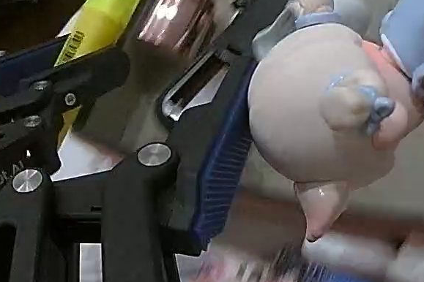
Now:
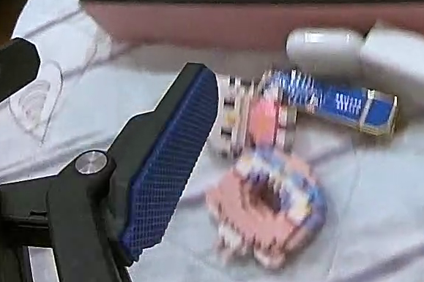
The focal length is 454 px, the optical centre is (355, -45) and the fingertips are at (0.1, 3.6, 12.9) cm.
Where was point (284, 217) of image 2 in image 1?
out of view
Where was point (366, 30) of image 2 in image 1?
[397, 242]
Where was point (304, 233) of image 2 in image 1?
out of view
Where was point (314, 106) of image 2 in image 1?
out of view
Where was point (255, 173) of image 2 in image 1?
out of view
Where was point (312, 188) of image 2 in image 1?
out of view
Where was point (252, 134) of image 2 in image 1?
out of view
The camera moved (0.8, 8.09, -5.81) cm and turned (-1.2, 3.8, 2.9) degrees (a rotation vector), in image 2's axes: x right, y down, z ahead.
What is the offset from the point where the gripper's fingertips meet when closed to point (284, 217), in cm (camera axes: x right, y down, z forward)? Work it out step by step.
Same point in image 1: out of view, so can't triangulate
Depth ≈ 18.0 cm
Right of the camera ≈ -3.2 cm
Down from the camera ≈ 12.0 cm
Offset = (right, down, depth) − fingertips = (-3.2, 12.0, 18.0) − (0.1, 3.6, 12.9) = (-3.3, 8.4, 5.1) cm
Between the fingers? no
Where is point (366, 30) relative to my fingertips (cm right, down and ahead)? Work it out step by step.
Same point in image 1: (397, 242)
Lens distortion: too large to triangulate
Depth ≈ 23.3 cm
Right of the camera = (x − centre x) × depth ÷ focal length = (366 − 355) × 23.3 ÷ 454 = 0.6 cm
Down from the camera = (y − centre y) × depth ÷ focal length = (30 − (-45)) × 23.3 ÷ 454 = 3.8 cm
Offset = (right, down, depth) − fingertips = (0.6, 3.8, 23.3) − (0.1, 3.6, 12.9) = (0.5, 0.2, 10.4) cm
Between the fingers? no
